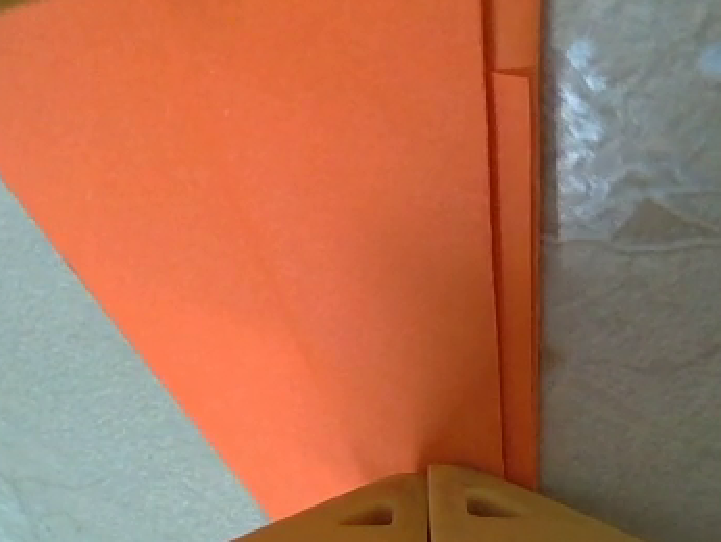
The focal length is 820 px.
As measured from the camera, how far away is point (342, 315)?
0.286 feet

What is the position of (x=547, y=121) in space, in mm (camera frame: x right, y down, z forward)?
(16, -12, 67)

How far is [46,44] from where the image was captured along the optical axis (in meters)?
0.097

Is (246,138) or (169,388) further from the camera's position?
(169,388)

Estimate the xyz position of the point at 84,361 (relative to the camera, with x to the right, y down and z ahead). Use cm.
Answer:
(-4.1, 1.3, 12.9)

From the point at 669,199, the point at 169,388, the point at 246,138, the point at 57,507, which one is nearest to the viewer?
the point at 669,199

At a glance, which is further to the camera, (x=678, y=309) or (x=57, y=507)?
(x=57, y=507)

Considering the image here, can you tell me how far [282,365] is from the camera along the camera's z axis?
0.098 m

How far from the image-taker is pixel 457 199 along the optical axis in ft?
0.238

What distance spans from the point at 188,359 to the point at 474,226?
5.1 cm

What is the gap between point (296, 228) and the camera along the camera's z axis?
85 mm

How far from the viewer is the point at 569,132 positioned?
6.6 cm

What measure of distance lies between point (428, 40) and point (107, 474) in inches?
3.99

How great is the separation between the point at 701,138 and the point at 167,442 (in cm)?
9.1

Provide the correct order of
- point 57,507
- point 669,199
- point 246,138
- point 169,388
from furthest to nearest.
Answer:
1. point 57,507
2. point 169,388
3. point 246,138
4. point 669,199

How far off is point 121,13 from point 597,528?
0.230ft

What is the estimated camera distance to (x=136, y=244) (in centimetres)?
10.4

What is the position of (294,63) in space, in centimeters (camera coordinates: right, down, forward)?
(-0.6, -1.9, 7.6)

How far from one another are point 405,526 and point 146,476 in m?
0.066

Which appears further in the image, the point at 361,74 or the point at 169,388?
the point at 169,388

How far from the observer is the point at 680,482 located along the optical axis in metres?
0.075

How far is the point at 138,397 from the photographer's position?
0.124 meters
